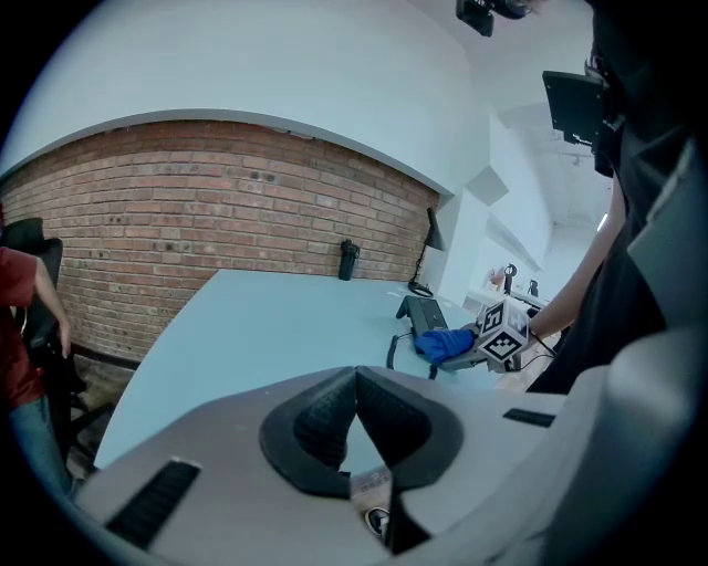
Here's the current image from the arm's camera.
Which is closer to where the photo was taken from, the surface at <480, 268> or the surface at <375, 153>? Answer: surface at <375, 153>
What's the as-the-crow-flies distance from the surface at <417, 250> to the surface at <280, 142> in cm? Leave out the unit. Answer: 103.4
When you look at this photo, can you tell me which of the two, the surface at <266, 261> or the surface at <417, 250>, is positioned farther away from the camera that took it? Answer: surface at <417, 250>
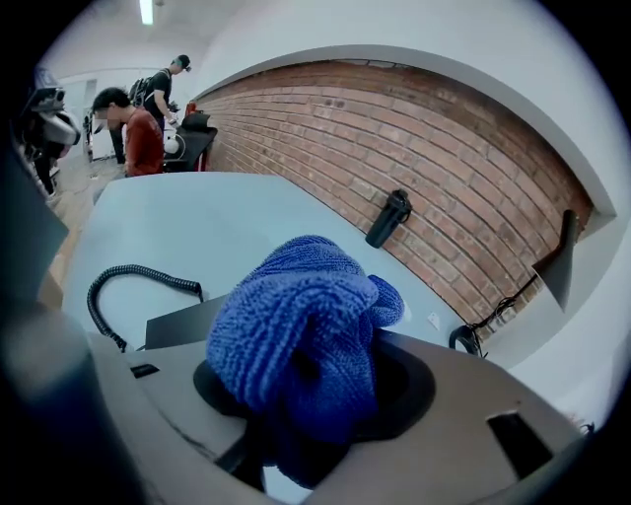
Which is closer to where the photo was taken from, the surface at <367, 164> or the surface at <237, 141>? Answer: surface at <367, 164>
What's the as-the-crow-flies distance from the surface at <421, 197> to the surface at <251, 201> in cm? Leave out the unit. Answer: 56.0
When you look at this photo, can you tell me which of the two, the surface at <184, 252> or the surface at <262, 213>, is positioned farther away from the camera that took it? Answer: surface at <262, 213>
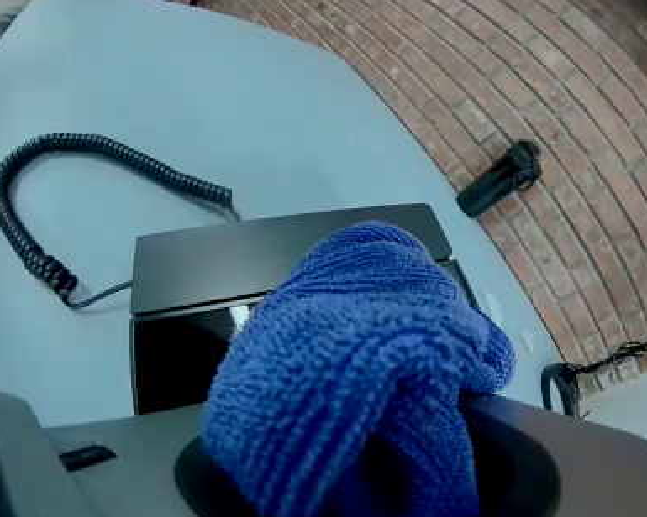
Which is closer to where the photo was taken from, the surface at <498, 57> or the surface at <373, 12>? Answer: surface at <498, 57>
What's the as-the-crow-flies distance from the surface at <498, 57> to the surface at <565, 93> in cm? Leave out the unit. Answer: 17.7
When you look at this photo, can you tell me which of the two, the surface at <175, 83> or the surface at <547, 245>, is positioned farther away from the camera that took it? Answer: surface at <547, 245>
